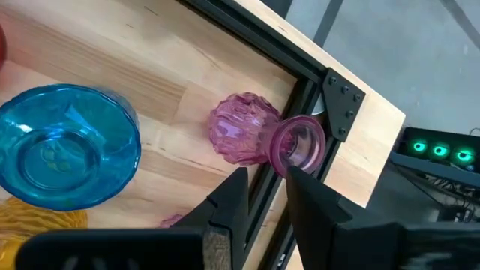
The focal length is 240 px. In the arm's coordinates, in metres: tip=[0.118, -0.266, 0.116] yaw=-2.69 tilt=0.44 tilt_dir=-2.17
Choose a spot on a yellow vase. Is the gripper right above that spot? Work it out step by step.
Yellow vase: at (27, 220)
Going straight down, the gripper lands at: (222, 147)
Gap right in the picture ≈ -0.118 m
Gap up in the picture ≈ -0.037 m
Picture right, in the arm's axes = (cos(yaw), sin(yaw)) = (cos(-2.69), sin(-2.69)) = (-0.900, -0.436)
Picture up, in the arm's axes = (-sin(yaw), cos(yaw)) = (0.436, -0.900)
Move = gap right × picture right + gap up × picture up = -0.118 × (-0.900, -0.436) + (-0.037) × (0.436, -0.900) = (0.090, 0.085) m
Target = tip + move = (0.118, -0.266) + (0.090, 0.085) = (0.208, -0.181) m
Distance to move = √(0.090² + 0.085²) = 0.124 m
Lined up (within 0.02 m)? 0.124 ≥ 0.02, so no
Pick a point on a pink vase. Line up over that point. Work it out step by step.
Pink vase: at (256, 139)
Going straight down, the gripper lands at: (222, 147)
Gap right in the picture ≈ 0.019 m
Gap up in the picture ≈ 0.007 m
Picture right, in the arm's axes = (cos(yaw), sin(yaw)) = (cos(-2.69), sin(-2.69)) = (-0.900, -0.436)
Picture up, in the arm's axes = (-sin(yaw), cos(yaw)) = (0.436, -0.900)
Move = gap right × picture right + gap up × picture up = 0.019 × (-0.900, -0.436) + 0.007 × (0.436, -0.900) = (-0.014, -0.015) m
Target = tip + move = (0.118, -0.266) + (-0.014, -0.015) = (0.104, -0.281) m
Distance to move = √((-0.014)² + (-0.015)²) = 0.021 m
Already lined up (within 0.02 m)? 0.021 ≥ 0.02, so no
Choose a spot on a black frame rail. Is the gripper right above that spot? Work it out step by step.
Black frame rail: at (320, 81)
Going straight down, the gripper lands at: (222, 147)
Gap right in the picture ≈ 0.114 m
Gap up in the picture ≈ 0.052 m
Picture right, in the arm's axes = (cos(yaw), sin(yaw)) = (cos(-2.69), sin(-2.69)) = (-0.900, -0.436)
Picture up, in the arm's axes = (-sin(yaw), cos(yaw)) = (0.436, -0.900)
Move = gap right × picture right + gap up × picture up = 0.114 × (-0.900, -0.436) + 0.052 × (0.436, -0.900) = (-0.080, -0.097) m
Target = tip + move = (0.118, -0.266) + (-0.080, -0.097) = (0.038, -0.363) m
Distance to move = √((-0.080)² + (-0.097)²) = 0.126 m
Lined up (within 0.02 m)? 0.126 ≥ 0.02, so no
